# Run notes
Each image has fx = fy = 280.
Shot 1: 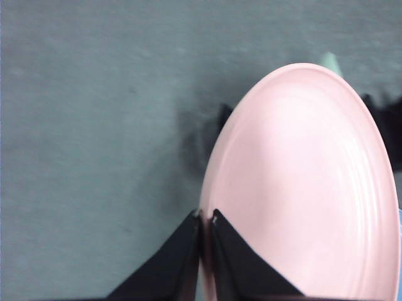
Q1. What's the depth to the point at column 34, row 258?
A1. 39.7 cm

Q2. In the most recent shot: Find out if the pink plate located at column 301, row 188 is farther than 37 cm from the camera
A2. no

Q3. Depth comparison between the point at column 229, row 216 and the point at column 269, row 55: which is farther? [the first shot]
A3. the point at column 269, row 55

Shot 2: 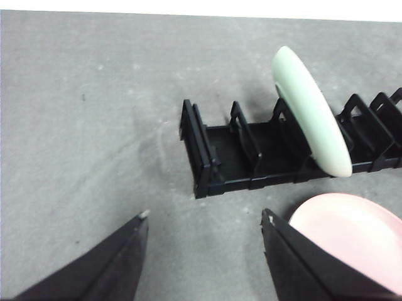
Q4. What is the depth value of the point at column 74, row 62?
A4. 53.2 cm

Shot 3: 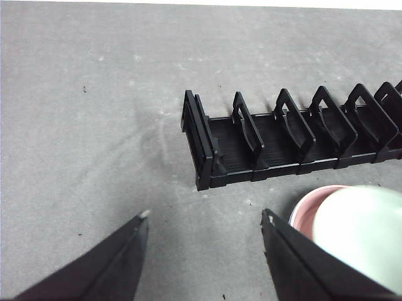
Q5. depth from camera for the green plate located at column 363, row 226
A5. 39.3 cm

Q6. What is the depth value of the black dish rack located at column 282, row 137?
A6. 45.5 cm

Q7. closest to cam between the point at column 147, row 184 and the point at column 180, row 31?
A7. the point at column 147, row 184

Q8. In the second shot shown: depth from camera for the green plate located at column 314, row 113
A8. 32.4 cm

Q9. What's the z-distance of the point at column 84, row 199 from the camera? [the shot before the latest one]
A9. 37.1 cm

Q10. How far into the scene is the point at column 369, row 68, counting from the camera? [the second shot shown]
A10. 68.0 cm

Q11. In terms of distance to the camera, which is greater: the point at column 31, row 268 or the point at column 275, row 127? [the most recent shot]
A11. the point at column 275, row 127

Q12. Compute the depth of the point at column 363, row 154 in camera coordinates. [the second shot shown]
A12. 47.5 cm

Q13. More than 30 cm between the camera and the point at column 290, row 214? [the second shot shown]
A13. yes

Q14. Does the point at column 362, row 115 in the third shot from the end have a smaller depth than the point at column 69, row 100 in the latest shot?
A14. yes

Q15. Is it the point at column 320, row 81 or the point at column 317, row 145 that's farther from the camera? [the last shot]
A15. the point at column 320, row 81

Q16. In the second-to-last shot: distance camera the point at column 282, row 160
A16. 44.4 cm

